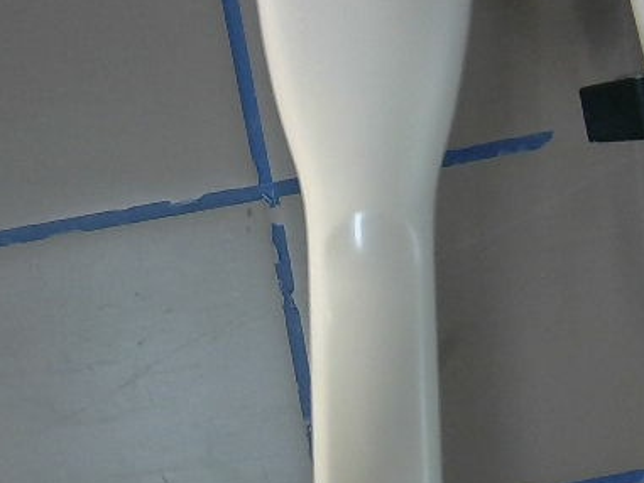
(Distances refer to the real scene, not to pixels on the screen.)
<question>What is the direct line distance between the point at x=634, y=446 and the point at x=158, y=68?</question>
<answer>About 0.406 meters.</answer>
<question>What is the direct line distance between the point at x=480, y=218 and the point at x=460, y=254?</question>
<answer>About 0.026 meters.</answer>
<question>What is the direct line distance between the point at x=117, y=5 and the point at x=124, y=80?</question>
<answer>About 0.044 meters.</answer>
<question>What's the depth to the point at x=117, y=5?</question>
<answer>Estimated at 0.494 meters.</answer>
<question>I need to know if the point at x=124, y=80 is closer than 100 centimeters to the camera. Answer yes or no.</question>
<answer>Yes</answer>
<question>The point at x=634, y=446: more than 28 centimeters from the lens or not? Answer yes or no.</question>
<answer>Yes</answer>
